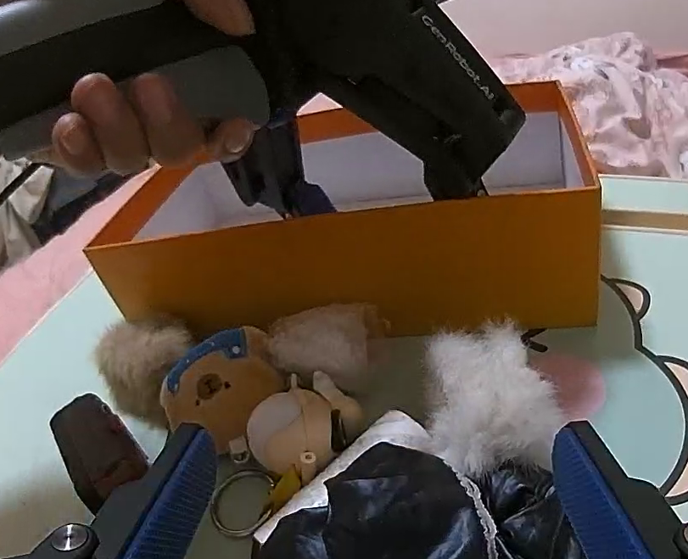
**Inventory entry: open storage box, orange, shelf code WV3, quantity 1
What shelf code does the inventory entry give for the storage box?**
The shelf code given is WV3.

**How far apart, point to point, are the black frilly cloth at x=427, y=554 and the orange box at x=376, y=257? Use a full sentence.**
A straight line from the black frilly cloth at x=427, y=554 to the orange box at x=376, y=257 would be 4.6 inches long.

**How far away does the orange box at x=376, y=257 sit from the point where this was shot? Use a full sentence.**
The orange box at x=376, y=257 is at a depth of 7.9 inches.

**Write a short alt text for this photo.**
A hand-held gripper reaches into an open box on a table, with plush toys and a shiny black item in front.

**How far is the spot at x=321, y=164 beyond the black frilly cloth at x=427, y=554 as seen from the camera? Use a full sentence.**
The spot at x=321, y=164 is more remote from the camera than the black frilly cloth at x=427, y=554 by 8.6 inches.

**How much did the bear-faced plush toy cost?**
The photo doesn't show what the plush toy cost, so I can't tell.

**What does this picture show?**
It shows a hand holding a black and grey gripper over an open orange box on a pale green table, with small plush toys, fluffy pieces, a metal ring and a shiny black item with light trim in front of the box, and the blue-padded jaws of another gripper at the bottom edge.

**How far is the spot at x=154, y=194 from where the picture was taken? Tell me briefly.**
The spot at x=154, y=194 sits 11.4 inches from the camera.

